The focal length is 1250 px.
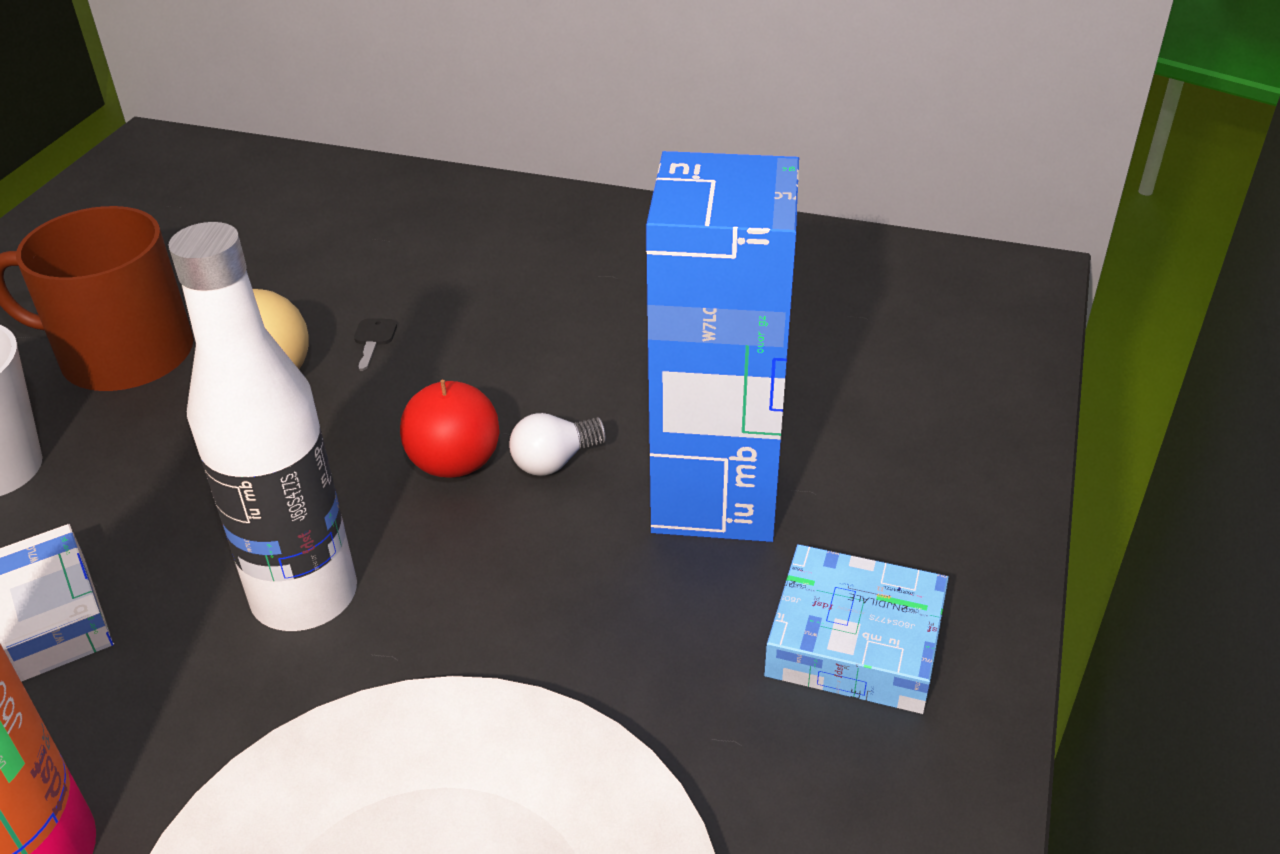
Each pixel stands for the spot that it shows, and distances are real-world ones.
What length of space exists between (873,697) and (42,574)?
450 millimetres

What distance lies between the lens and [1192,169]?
2724 millimetres

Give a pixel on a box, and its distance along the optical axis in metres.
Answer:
[857, 628], 0.644 metres

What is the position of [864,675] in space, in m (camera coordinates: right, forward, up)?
(0.113, 0.631, -0.125)

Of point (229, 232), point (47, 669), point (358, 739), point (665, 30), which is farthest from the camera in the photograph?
point (665, 30)

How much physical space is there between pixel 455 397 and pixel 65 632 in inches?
9.70

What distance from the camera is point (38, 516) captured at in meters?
0.756

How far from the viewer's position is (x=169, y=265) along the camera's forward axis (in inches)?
33.33

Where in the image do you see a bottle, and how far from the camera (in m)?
(260, 442), 0.598 m

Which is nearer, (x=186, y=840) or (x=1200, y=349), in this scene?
(x=186, y=840)

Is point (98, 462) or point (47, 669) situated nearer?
point (47, 669)

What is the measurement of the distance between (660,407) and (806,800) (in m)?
0.214

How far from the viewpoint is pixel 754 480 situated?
0.699m

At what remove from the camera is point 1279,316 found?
741 mm

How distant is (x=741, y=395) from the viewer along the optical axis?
26.01 inches

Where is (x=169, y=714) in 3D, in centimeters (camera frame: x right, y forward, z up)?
(-24.2, 64.4, -14.8)

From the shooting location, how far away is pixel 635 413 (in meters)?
0.820

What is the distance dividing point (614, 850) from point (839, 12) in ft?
1.992

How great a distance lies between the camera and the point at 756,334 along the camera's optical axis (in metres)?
0.634
